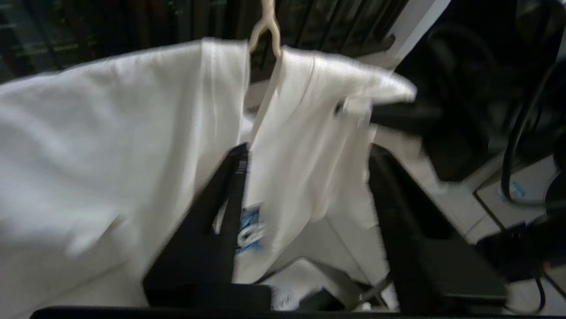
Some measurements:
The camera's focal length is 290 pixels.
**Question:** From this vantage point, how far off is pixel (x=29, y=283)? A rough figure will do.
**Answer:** 778 millimeters

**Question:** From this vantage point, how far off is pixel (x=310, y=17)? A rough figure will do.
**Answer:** 958 millimeters

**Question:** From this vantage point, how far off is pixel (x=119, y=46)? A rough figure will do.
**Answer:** 701 millimeters

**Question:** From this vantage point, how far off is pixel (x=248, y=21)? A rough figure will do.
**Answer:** 818 millimeters

